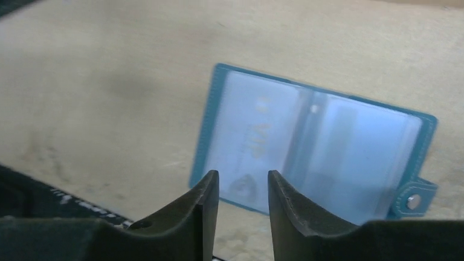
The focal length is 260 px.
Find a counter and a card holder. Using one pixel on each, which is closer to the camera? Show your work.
Counter: at (105, 90), depth: about 23.0 cm
Card holder: at (312, 142), depth: about 18.6 cm
Comparison: 18.6 < 23.0
Closer: card holder
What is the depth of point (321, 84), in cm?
18.6
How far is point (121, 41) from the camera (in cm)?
22.1
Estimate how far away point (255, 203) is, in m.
0.203
